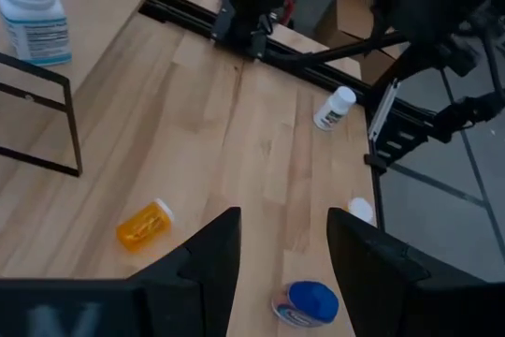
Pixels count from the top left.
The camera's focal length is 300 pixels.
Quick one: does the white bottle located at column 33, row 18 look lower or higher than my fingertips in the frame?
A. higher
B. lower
A.
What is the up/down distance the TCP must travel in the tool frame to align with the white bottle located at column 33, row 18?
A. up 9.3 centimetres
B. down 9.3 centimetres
A.
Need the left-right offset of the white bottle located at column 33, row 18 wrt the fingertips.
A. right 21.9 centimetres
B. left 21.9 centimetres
B.
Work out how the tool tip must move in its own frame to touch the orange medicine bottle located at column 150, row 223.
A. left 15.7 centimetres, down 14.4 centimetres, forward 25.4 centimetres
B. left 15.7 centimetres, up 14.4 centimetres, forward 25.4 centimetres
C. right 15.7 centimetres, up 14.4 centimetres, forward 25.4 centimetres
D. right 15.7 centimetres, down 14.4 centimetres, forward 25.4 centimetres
A.
